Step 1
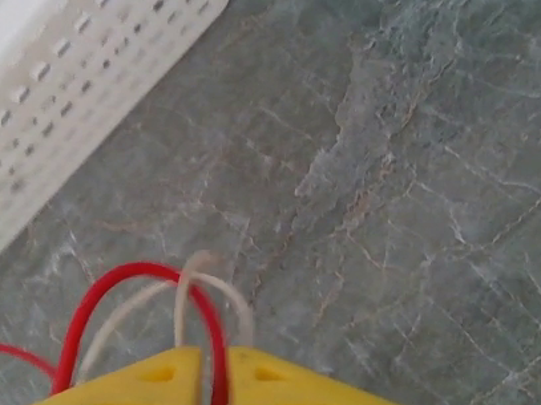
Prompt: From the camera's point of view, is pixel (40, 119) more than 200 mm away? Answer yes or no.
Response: No

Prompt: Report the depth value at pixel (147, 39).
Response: 186 mm

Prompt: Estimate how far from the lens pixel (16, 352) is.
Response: 232 mm

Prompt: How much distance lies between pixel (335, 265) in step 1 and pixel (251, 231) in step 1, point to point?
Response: 35 mm

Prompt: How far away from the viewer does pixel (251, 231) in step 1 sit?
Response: 202 mm

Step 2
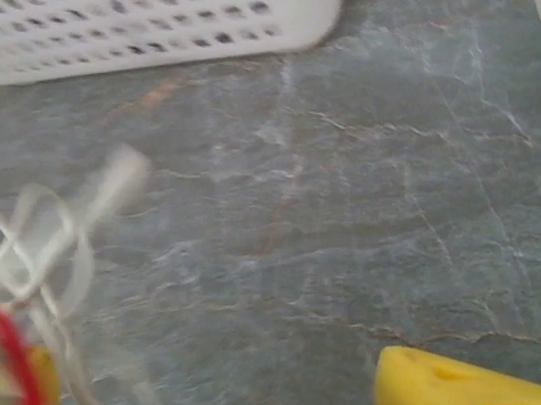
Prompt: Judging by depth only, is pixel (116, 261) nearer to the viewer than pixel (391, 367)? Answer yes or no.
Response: No

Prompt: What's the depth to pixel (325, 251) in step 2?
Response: 164 mm

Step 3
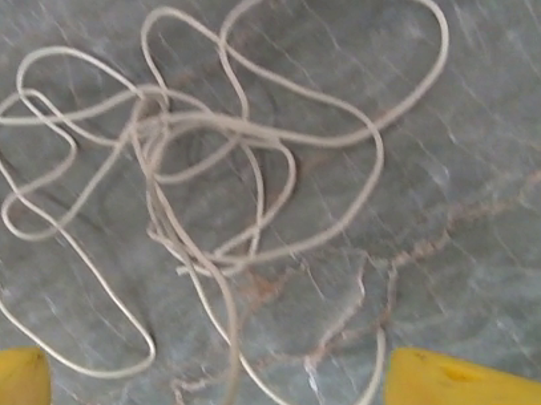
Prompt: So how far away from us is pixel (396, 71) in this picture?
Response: 153 mm

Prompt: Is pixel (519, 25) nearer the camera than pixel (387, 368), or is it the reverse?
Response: Pixel (387, 368)

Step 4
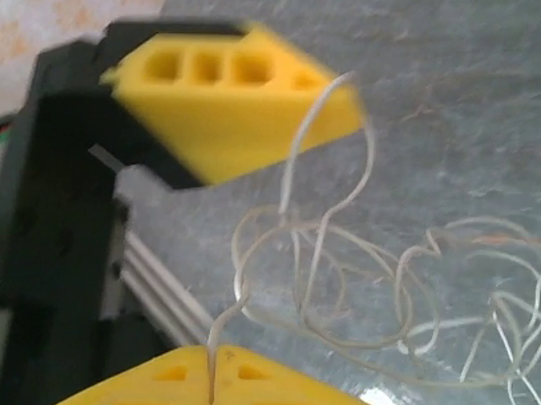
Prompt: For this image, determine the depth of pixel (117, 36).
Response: 138 mm

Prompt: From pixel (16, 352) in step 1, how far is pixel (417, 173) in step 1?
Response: 192 mm

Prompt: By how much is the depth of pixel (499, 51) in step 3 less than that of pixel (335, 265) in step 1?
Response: 42 mm

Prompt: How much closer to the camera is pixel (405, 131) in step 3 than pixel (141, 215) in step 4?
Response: 453 mm

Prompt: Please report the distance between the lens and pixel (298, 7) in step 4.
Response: 498 mm

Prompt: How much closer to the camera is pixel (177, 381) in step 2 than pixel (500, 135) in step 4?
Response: 187 mm

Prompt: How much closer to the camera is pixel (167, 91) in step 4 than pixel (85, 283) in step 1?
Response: 96 mm

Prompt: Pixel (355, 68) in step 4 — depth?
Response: 434 mm

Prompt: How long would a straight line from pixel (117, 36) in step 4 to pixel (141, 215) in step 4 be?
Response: 486 mm

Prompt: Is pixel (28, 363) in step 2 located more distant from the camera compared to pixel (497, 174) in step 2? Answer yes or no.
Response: No

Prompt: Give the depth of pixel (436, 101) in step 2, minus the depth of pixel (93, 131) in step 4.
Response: 34 mm

